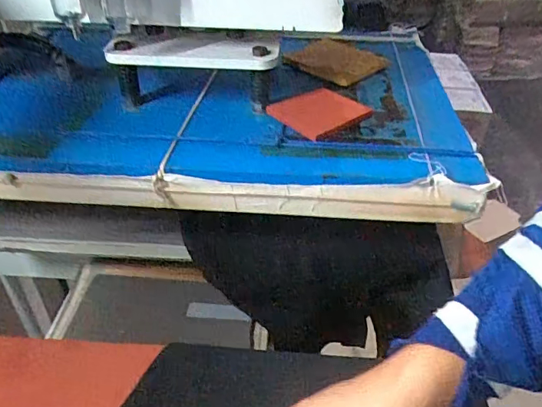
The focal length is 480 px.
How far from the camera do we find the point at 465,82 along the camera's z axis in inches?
63.04

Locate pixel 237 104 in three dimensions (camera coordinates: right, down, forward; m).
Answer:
(-0.038, -0.113, 0.546)

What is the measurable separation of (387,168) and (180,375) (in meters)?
0.268

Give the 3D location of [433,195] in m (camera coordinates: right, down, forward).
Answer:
(0.155, -0.008, 0.458)

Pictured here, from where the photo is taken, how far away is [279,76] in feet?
1.729

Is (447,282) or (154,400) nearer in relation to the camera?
(154,400)

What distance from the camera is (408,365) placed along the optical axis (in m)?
0.298

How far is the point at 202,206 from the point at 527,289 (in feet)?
0.993

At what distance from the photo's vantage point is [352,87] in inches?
23.72

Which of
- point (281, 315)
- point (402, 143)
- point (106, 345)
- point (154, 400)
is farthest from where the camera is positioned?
point (281, 315)

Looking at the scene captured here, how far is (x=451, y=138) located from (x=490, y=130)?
1.218 metres

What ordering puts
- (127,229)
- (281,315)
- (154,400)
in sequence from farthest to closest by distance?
(281,315), (127,229), (154,400)

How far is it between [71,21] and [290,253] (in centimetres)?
34.1

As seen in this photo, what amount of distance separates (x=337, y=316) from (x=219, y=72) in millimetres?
344

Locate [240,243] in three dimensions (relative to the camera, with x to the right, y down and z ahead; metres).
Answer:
(-0.036, 0.048, 0.570)

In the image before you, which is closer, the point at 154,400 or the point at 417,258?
the point at 154,400

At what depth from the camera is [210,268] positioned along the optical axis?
1.962 ft

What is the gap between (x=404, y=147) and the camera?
495 millimetres

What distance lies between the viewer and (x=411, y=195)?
0.460m

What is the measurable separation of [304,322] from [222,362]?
0.799 feet

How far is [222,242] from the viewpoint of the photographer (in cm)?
57.1

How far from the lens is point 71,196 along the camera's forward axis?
493 millimetres

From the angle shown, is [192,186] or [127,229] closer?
[192,186]
